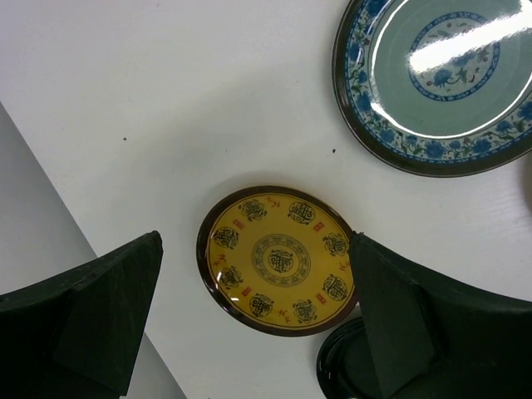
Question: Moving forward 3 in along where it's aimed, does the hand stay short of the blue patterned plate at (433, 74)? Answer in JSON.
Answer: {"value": true}

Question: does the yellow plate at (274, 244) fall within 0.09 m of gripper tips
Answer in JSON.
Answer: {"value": false}

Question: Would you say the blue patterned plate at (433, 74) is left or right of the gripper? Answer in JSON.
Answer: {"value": "right"}

